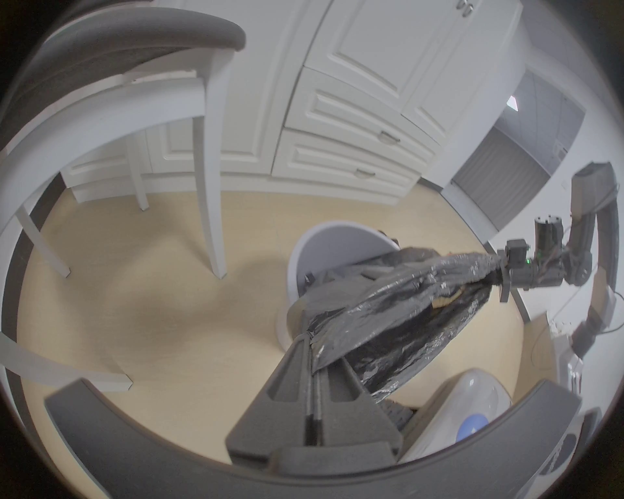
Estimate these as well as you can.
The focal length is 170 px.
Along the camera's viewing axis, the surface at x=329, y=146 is 53 centimetres out.
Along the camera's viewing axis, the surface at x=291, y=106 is 38 centimetres out.
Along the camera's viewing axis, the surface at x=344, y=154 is 58 centimetres out.
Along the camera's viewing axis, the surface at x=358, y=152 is 59 centimetres out.
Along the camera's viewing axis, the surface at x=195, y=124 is 13 centimetres out.
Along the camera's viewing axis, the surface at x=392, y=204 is 97 centimetres out.
